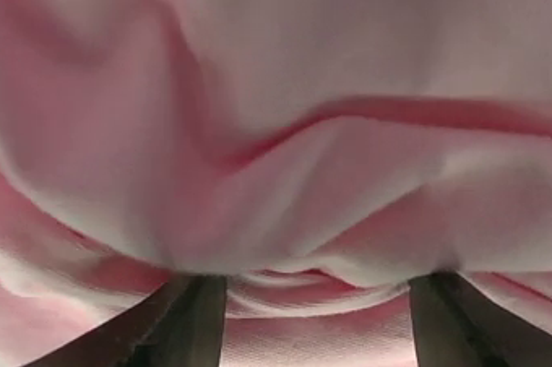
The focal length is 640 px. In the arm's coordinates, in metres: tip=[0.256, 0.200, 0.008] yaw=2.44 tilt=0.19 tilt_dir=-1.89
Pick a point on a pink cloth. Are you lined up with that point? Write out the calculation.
Pink cloth: at (325, 44)
Where the gripper would land: (315, 268)
Gap right in the image ≈ 0.004 m
Gap up in the image ≈ 0.061 m
Image right, in the arm's axes = (cos(yaw), sin(yaw)) = (cos(2.44), sin(2.44)) = (-0.764, 0.645)
Image up, in the arm's axes = (-sin(yaw), cos(yaw)) = (-0.645, -0.764)
Move = gap right * image right + gap up * image up = 0.004 * (-0.764, 0.645) + 0.061 * (-0.645, -0.764) = (-0.042, -0.044) m
Target = tip + move = (0.256, 0.200) + (-0.042, -0.044) = (0.214, 0.156) m
Distance to move = sqrt((-0.042)^2 + (-0.044)^2) = 0.061 m
Lined up (within 0.02 m)? 0.061 >= 0.02, so no
